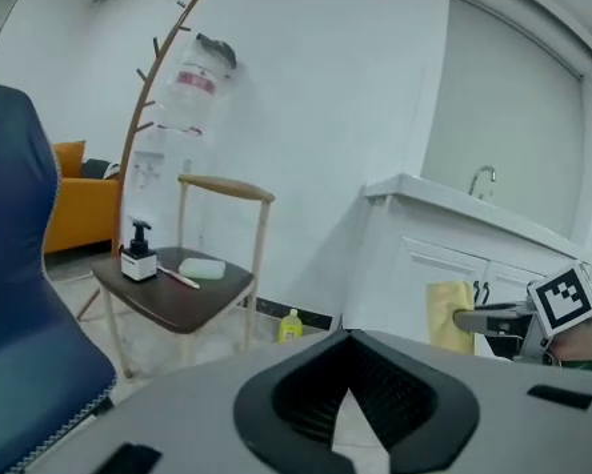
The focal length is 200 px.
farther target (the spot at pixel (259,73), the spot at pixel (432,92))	the spot at pixel (259,73)
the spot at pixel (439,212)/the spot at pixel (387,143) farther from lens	the spot at pixel (387,143)
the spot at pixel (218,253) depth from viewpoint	114.6 cm
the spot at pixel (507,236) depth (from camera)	37.5 cm
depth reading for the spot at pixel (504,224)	35.0 cm
